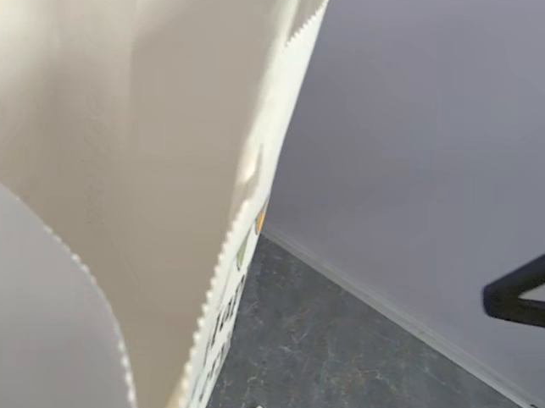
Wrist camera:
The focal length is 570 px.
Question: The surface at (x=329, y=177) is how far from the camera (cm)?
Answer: approx. 71.8 cm

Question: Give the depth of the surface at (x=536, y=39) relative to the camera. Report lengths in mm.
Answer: approx. 587 mm

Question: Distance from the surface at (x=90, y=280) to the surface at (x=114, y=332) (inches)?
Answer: approx. 0.3 in

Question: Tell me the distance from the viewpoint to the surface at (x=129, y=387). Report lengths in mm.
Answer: approx. 77 mm

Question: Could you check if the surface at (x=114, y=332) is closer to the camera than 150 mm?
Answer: yes

